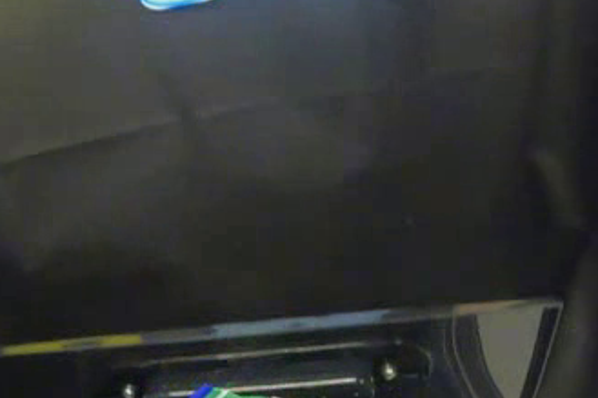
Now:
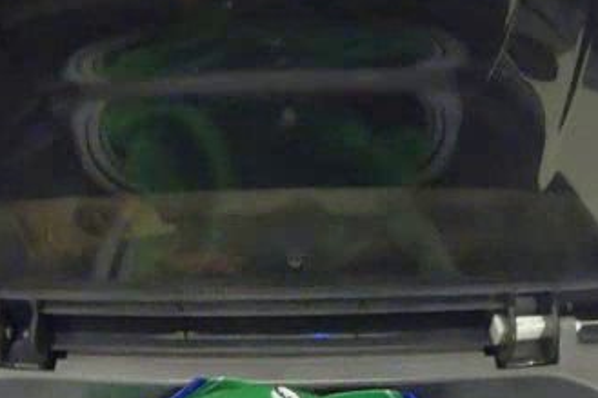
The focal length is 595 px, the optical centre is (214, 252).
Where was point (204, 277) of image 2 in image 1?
out of view
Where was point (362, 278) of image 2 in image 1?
out of view
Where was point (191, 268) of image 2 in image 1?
out of view
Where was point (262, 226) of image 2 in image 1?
out of view
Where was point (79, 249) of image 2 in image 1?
out of view
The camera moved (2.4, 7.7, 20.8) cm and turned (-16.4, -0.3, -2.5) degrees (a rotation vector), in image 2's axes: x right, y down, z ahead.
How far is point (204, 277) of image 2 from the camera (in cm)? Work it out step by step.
Match in image 1: out of view, so can't triangulate
Depth by eye ≈ 24.1 cm
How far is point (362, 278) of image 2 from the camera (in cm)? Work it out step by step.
Match in image 1: out of view, so can't triangulate
Depth by eye ≈ 23.2 cm
